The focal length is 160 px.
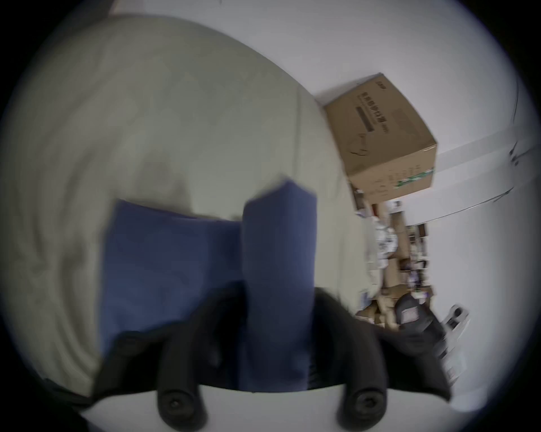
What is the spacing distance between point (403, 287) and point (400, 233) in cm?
56.8

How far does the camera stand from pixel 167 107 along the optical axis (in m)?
0.180

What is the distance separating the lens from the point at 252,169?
0.903 feet

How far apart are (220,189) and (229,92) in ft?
0.823

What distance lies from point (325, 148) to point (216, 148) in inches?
19.61

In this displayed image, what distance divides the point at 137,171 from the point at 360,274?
752 mm

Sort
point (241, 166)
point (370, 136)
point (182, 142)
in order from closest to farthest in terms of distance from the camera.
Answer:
point (182, 142), point (241, 166), point (370, 136)

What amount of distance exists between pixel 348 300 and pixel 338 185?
43.3 centimetres

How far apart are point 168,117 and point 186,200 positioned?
0.457ft

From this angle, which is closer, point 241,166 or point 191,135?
point 191,135

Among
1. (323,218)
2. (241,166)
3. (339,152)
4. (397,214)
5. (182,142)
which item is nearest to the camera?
(182,142)

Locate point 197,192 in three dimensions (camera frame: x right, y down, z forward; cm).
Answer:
(-9.7, -3.2, 19.7)

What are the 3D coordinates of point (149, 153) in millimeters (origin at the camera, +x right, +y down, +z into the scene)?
(-155, -81, 156)

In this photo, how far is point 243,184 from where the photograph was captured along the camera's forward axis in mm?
255

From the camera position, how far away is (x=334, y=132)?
2.610ft

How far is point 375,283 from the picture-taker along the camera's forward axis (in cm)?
73.7

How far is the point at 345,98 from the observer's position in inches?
30.07

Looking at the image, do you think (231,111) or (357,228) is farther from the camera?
(357,228)

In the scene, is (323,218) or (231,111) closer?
(231,111)

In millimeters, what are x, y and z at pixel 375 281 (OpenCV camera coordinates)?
(584, 364, 726)

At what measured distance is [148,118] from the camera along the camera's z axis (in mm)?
157

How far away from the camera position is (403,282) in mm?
1213

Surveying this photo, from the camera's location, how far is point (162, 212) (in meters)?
0.158
